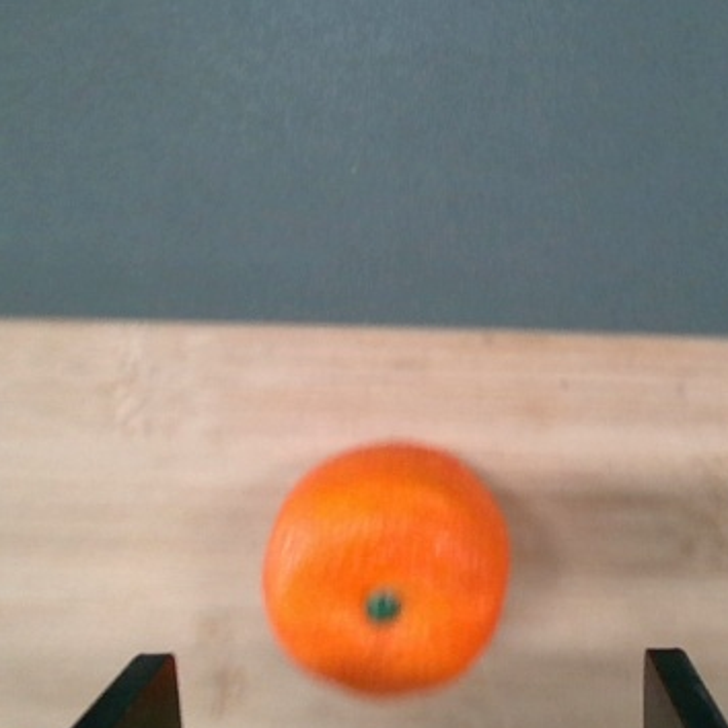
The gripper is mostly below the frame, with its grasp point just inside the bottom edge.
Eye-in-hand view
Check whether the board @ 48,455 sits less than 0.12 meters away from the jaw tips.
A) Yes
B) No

B) No

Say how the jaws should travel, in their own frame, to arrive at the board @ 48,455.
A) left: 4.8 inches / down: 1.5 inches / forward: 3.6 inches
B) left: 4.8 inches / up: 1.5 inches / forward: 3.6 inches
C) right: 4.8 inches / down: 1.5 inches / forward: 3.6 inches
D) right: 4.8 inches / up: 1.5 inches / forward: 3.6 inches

B) left: 4.8 inches / up: 1.5 inches / forward: 3.6 inches

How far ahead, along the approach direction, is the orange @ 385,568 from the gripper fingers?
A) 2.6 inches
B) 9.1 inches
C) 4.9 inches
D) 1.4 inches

D) 1.4 inches

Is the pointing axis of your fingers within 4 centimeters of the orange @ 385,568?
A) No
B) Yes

B) Yes

